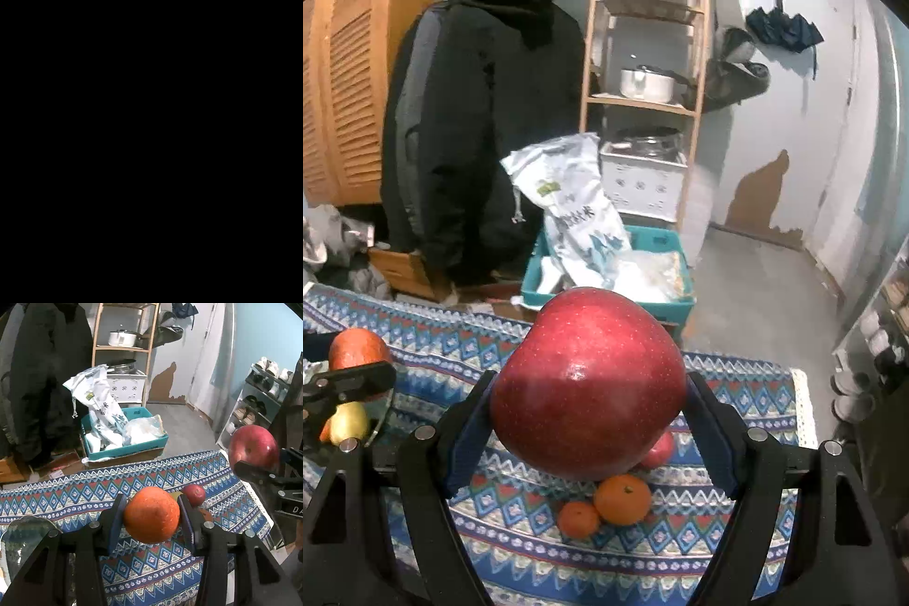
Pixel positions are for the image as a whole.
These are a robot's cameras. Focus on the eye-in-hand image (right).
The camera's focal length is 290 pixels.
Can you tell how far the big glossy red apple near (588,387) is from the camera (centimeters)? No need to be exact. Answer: approx. 9 centimeters
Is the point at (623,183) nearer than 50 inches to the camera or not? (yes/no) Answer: yes
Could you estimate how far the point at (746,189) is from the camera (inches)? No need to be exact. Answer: approx. 55 inches
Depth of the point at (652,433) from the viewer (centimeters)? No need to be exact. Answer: approx. 10 centimeters
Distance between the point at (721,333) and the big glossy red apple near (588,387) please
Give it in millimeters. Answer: approx. 1016 millimeters
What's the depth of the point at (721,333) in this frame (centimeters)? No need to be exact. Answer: approx. 100 centimeters
